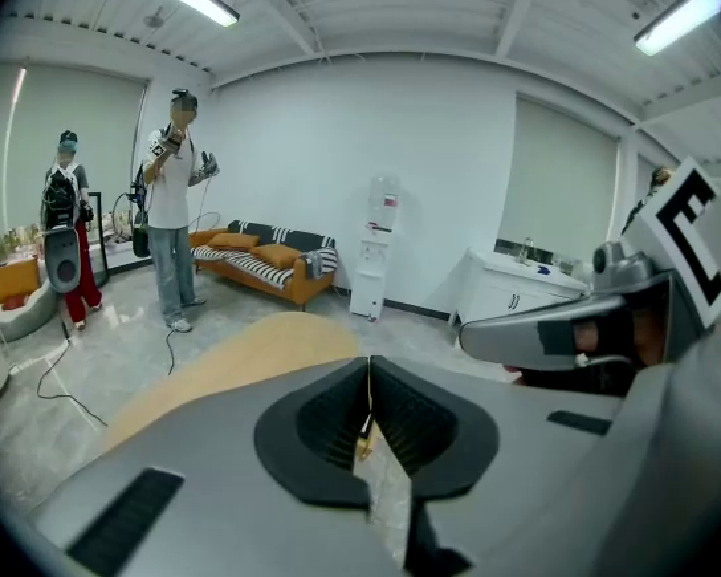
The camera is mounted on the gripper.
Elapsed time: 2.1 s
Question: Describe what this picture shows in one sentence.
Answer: A wide-angle view past a grey and black gripper shows people wearing head-mounted gear in a room with a couch, a water dispenser and a white cabinet.

Question: For my depth test, please say which of the spot at pixel x=294, y=242 and the orange sofa @ x=261, y=261 is the farther object.
Answer: the spot at pixel x=294, y=242

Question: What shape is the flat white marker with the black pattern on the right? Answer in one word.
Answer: Square

Question: Tell me how far it is between the spot at pixel x=548, y=243 and the orange sofa @ x=261, y=261.
Answer: 10 feet

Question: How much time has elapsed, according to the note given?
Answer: The elapsed time is 2.1 s.

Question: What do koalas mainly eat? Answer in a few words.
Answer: Mostly eucalyptus leaves

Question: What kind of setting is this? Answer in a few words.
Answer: An indoor room with white walls

